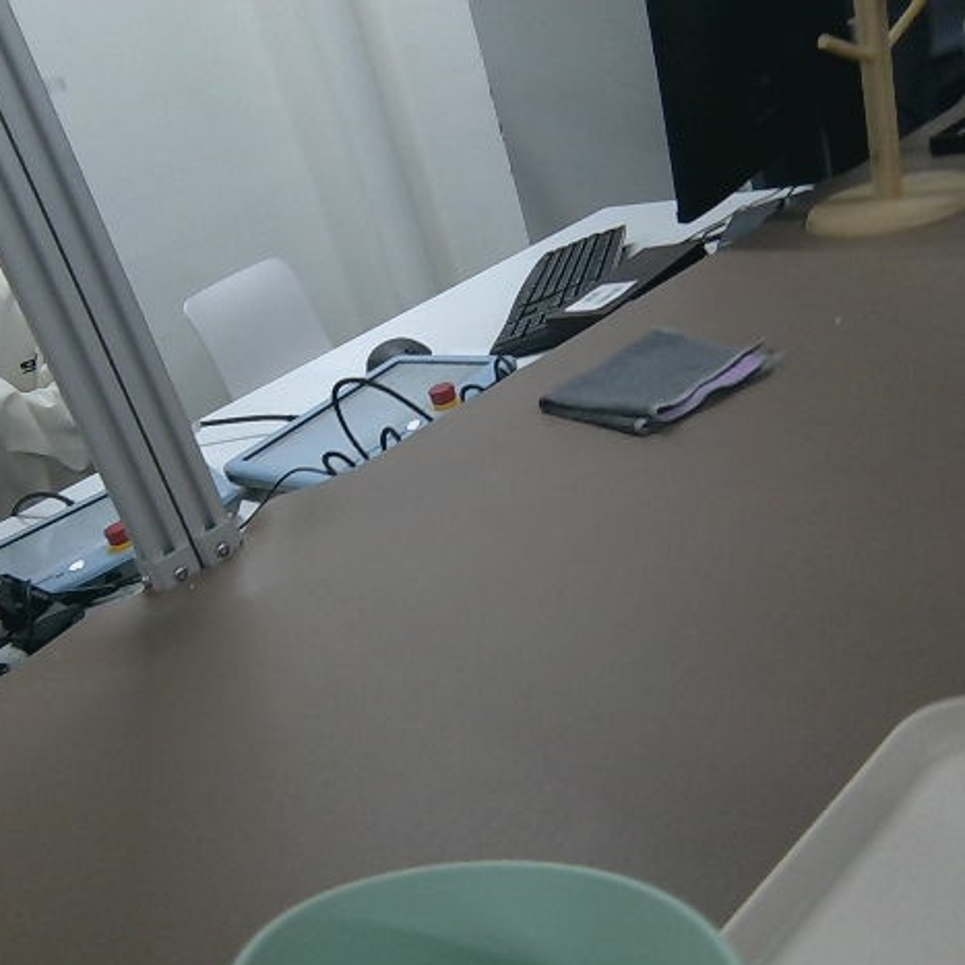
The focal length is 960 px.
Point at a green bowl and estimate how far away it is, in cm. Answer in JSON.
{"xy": [482, 924], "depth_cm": 19.3}
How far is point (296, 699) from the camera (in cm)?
48.4
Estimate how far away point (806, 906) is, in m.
0.291
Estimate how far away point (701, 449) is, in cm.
59.2
